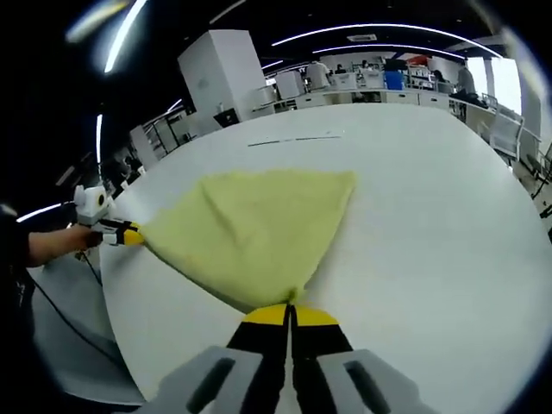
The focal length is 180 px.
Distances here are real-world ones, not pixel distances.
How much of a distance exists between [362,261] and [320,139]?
0.354m

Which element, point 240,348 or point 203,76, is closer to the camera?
point 240,348

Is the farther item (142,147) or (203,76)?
(142,147)

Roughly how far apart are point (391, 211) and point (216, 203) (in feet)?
0.765

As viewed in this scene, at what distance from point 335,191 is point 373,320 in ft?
0.497

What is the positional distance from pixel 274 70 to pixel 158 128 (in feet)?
15.214

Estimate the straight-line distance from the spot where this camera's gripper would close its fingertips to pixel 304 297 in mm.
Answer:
7

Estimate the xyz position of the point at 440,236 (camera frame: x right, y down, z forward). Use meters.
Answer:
(0.152, 0.017, 0.130)

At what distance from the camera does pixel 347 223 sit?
0.181 metres

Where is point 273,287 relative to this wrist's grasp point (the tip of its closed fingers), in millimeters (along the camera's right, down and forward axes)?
(-20, -2, 6)

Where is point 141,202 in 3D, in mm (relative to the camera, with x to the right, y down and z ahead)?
(-537, -64, 520)

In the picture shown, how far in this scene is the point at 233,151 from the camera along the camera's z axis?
55.5 cm

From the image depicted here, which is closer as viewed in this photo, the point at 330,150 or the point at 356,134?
the point at 330,150

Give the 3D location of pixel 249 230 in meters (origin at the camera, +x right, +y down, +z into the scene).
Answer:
(-0.038, 0.012, 0.192)

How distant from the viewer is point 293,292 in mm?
126

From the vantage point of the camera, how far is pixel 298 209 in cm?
20.2

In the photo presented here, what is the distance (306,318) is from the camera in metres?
0.090

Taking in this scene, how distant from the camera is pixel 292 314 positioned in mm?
104

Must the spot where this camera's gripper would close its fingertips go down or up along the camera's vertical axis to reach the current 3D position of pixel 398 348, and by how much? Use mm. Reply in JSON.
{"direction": "down", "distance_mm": 31}

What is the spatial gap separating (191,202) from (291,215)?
0.214m

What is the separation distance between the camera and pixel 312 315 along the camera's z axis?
0.093 m

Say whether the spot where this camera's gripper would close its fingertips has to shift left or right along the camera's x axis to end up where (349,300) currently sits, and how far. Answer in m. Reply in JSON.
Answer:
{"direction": "right", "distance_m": 0.038}

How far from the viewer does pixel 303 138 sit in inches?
17.69

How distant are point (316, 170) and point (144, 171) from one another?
1717 millimetres

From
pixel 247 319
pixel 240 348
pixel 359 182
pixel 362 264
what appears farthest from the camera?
pixel 359 182

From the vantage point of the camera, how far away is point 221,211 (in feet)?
0.763

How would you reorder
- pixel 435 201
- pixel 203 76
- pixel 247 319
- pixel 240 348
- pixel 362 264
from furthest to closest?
1. pixel 203 76
2. pixel 435 201
3. pixel 362 264
4. pixel 247 319
5. pixel 240 348
